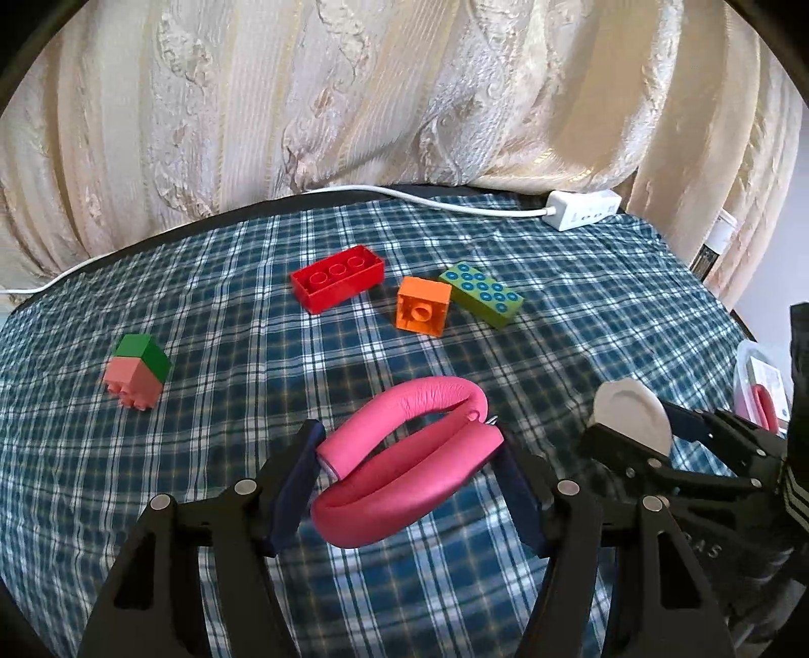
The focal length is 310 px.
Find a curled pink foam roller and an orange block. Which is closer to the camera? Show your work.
Curled pink foam roller: at (380, 496), depth ≈ 8.3 cm
Orange block: at (422, 302), depth ≈ 19.1 cm
Comparison: 8.3 < 19.1
Answer: curled pink foam roller
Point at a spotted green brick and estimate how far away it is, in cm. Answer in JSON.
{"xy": [490, 300], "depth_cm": 21.1}
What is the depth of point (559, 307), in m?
0.236
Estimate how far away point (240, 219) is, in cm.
30.4
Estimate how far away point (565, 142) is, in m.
0.311
